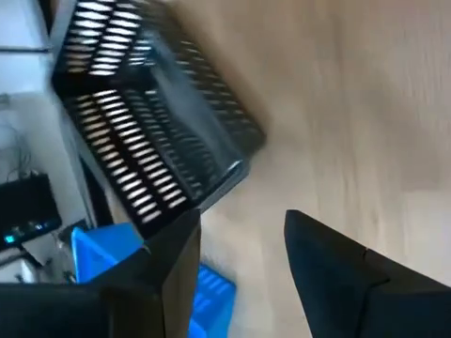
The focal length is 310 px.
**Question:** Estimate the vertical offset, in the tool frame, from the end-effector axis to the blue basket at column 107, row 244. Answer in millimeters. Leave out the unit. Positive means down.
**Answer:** 92

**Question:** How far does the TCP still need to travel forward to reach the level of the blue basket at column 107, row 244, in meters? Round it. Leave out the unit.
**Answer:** 0.13

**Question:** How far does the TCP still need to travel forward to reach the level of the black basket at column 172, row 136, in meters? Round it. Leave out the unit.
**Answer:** 0.14

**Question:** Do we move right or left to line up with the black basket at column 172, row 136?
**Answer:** left

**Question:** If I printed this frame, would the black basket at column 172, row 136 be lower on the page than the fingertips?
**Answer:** no

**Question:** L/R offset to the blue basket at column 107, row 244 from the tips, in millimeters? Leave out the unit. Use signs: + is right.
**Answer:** -108

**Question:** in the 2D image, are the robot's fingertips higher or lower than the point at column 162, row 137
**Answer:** lower

